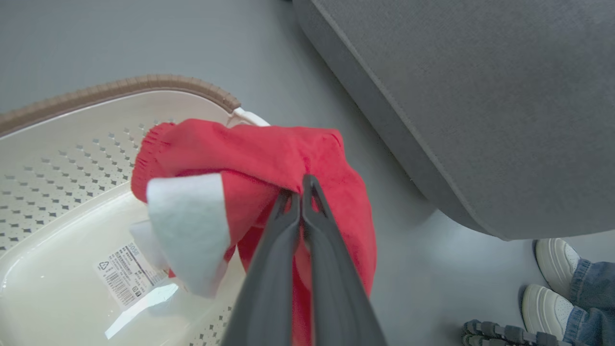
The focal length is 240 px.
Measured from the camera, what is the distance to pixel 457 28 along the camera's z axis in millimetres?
235

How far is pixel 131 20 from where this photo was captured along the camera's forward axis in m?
0.359

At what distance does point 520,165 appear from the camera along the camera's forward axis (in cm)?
24.8

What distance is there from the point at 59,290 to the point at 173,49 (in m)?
0.353

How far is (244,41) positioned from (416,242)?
0.487m

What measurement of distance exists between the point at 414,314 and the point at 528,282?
0.352 metres

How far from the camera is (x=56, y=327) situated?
213mm

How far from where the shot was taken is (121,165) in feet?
0.781

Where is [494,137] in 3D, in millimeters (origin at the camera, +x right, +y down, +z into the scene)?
(210, -32, 256)

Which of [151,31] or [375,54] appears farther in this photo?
[151,31]

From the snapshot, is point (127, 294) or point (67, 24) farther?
point (67, 24)

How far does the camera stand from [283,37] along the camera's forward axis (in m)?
0.469

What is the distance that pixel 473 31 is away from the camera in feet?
0.746

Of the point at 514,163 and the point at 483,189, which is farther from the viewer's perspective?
the point at 483,189

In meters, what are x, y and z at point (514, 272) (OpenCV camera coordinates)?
(0.460, 0.234, 0.494)

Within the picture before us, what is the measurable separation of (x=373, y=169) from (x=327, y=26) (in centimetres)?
25.5

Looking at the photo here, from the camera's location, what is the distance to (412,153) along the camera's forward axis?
0.362 meters
